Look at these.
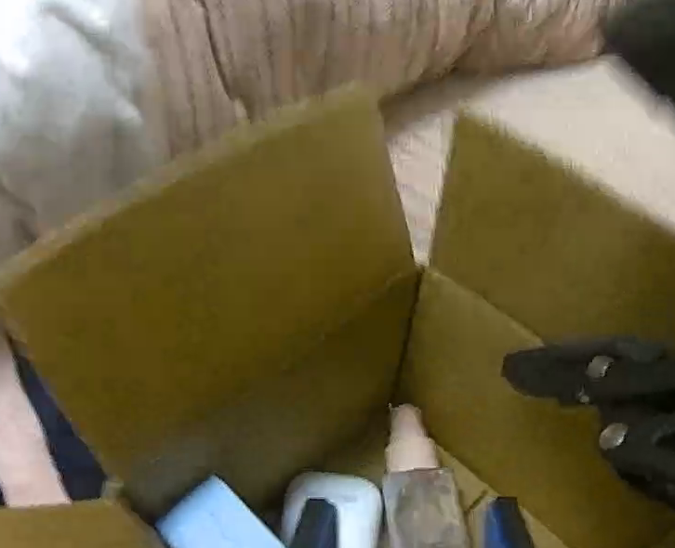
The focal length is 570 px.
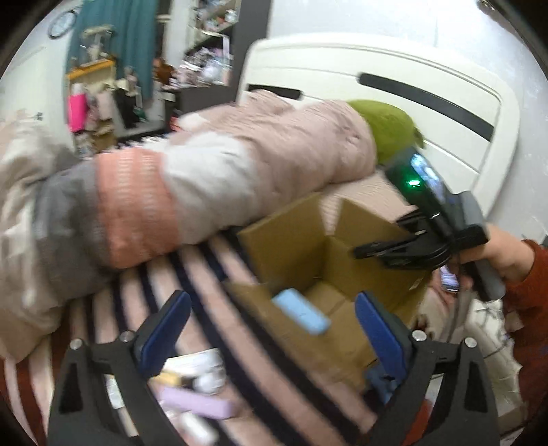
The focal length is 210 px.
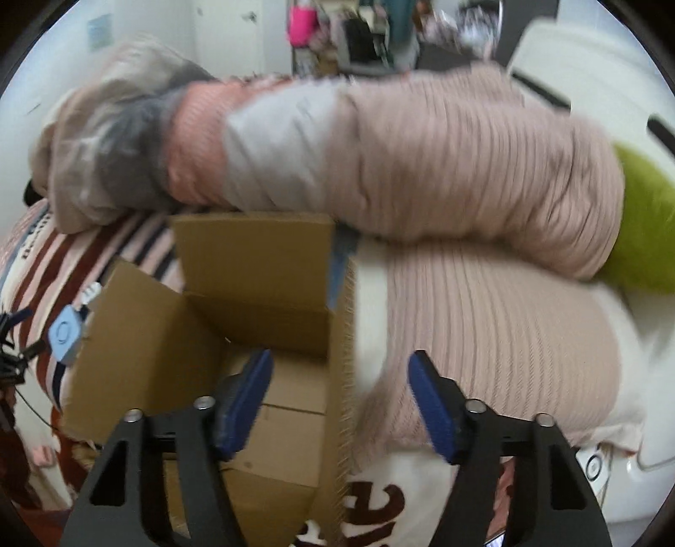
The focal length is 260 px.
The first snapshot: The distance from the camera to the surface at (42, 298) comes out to 12.9 centimeters.
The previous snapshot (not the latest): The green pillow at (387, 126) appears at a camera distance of 49.4 centimeters.
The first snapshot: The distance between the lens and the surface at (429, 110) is 37.9 centimeters.
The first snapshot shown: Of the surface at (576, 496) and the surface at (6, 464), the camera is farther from the surface at (6, 464).
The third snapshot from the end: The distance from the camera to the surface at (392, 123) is 37.4 centimeters.
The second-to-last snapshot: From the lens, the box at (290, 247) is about 26.8 centimeters away.
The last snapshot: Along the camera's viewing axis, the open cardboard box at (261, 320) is 23.0 centimeters out.
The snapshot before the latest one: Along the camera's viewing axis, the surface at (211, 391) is 21.5 centimeters out.
